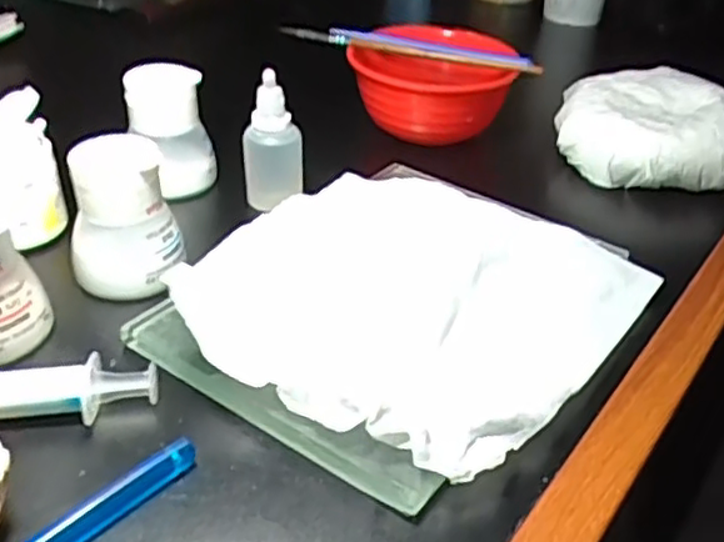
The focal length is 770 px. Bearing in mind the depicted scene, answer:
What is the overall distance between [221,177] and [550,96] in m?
0.224

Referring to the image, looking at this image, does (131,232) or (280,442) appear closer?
(280,442)

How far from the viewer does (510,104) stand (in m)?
0.482

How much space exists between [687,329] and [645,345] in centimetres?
2.8

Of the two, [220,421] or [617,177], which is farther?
[617,177]

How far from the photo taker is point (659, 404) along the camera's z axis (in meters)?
0.311

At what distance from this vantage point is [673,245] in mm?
478

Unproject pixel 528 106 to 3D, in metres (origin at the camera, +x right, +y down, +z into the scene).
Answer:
(0.109, -0.108, 0.498)

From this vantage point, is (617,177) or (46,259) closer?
(46,259)

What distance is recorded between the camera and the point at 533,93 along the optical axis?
49.5 centimetres

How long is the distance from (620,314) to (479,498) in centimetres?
14.7

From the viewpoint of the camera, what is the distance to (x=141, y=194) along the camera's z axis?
344 mm

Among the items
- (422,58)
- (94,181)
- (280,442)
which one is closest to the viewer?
(280,442)

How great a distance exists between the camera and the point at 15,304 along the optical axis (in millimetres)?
318

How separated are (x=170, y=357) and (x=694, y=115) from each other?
33.3cm

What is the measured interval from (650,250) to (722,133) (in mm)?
83

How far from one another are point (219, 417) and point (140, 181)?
110 millimetres

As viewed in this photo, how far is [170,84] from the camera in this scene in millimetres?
414

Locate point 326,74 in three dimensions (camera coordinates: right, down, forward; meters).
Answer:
(-0.027, -0.156, 0.611)

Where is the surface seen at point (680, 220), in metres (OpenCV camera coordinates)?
(0.199, -0.032, 0.470)

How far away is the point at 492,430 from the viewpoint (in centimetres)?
28.3

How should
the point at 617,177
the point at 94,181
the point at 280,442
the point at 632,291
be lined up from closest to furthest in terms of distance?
the point at 280,442
the point at 94,181
the point at 632,291
the point at 617,177

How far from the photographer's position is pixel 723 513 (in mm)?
1124
